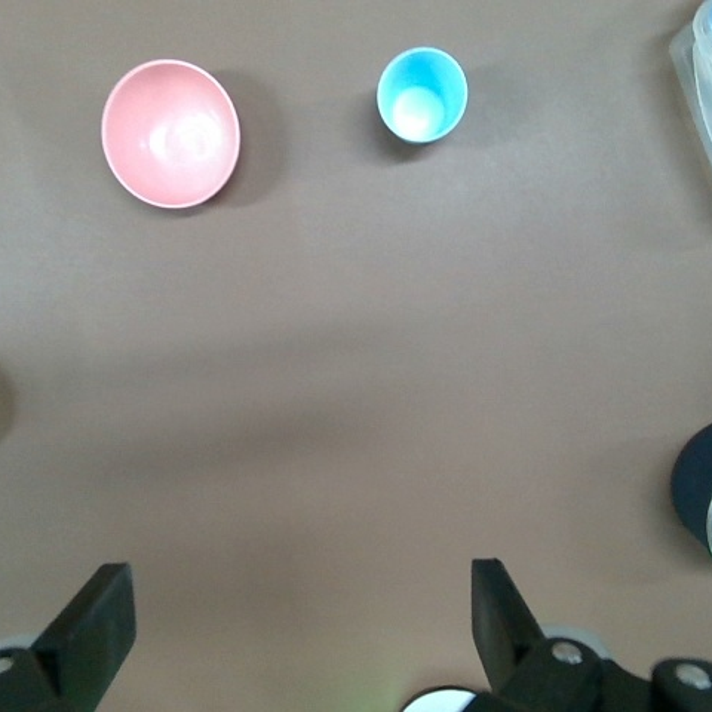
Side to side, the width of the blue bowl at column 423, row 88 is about 82 mm.
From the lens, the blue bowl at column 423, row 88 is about 560 mm away.
